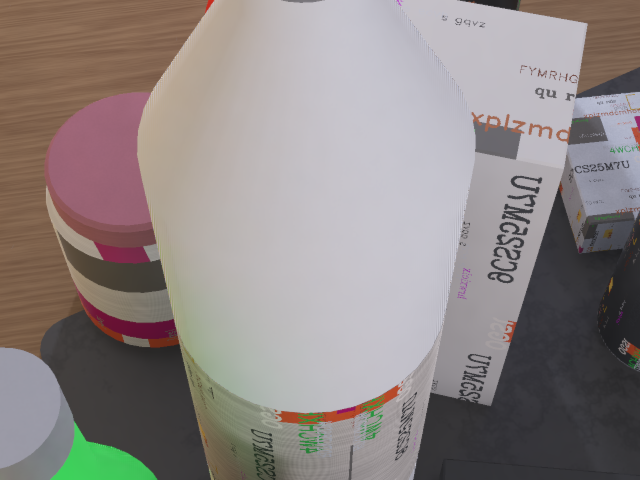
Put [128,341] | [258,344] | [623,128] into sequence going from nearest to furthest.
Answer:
[258,344] → [128,341] → [623,128]

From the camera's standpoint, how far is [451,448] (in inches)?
19.25

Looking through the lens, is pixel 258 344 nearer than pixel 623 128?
Yes

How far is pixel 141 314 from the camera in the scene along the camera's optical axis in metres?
0.48

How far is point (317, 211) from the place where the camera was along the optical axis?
25.7 cm

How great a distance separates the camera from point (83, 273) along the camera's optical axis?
0.47 m

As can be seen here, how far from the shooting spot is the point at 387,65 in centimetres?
24.8

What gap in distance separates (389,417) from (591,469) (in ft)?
0.55

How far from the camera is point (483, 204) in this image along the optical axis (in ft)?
1.23

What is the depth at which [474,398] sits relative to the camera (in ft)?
1.63

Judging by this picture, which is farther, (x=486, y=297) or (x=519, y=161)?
(x=486, y=297)

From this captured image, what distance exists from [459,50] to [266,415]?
0.14 meters

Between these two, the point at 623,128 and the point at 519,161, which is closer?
the point at 519,161

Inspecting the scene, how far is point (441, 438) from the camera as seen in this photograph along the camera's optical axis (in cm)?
49.1

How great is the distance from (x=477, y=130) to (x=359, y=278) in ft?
0.35

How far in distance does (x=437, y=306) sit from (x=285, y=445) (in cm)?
7.3

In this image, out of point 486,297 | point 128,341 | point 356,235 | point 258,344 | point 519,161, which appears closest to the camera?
point 356,235

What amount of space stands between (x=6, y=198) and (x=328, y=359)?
31.3 centimetres

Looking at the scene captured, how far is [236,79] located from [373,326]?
0.268ft

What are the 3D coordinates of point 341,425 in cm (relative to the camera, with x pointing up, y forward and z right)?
(-5.7, 34.1, 0.7)

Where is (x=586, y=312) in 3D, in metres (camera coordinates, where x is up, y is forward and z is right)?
(-0.034, 0.526, 0.126)

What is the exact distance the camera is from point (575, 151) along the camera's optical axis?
54.4 centimetres

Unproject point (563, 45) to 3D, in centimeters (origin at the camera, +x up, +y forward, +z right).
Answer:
(6.6, 37.6, 8.2)
